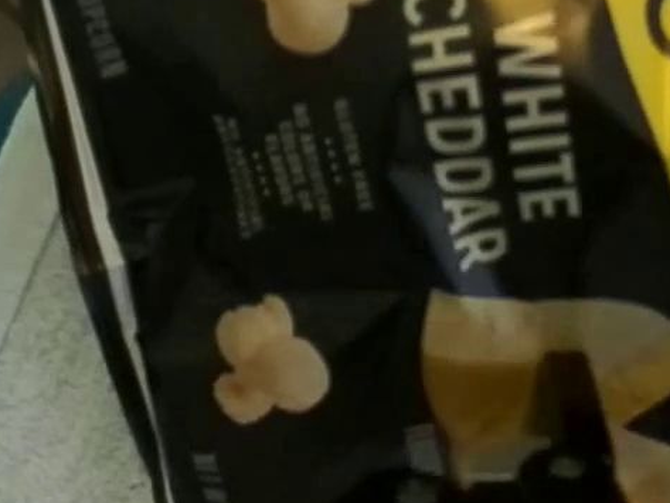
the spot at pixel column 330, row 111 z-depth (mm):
152
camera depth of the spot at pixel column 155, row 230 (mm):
166
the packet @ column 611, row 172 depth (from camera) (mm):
140
